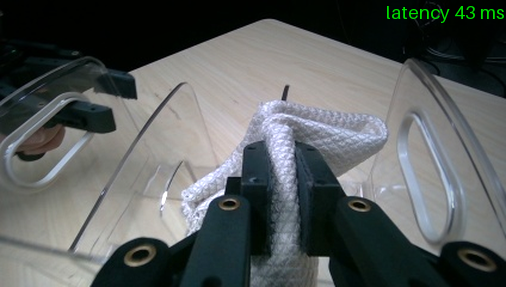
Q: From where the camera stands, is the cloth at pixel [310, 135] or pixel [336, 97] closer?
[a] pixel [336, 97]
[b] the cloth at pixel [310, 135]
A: [b]
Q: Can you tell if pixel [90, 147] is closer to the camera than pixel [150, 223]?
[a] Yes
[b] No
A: [b]
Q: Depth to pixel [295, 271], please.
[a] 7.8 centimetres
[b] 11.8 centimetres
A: [a]
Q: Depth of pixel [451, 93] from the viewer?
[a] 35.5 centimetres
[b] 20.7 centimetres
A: [a]
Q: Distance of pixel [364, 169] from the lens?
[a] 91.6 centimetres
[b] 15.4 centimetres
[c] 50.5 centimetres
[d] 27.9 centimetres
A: [d]
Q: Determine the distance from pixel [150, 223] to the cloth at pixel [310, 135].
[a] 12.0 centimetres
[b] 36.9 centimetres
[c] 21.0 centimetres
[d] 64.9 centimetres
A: [c]
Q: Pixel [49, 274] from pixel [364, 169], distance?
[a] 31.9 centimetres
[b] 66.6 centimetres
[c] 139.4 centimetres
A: [a]
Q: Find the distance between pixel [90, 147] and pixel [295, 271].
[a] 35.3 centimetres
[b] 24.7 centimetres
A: [a]
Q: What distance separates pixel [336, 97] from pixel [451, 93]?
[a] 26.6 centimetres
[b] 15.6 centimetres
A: [b]
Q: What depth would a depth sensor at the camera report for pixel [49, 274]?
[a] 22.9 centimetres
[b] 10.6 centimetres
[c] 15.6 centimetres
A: [a]
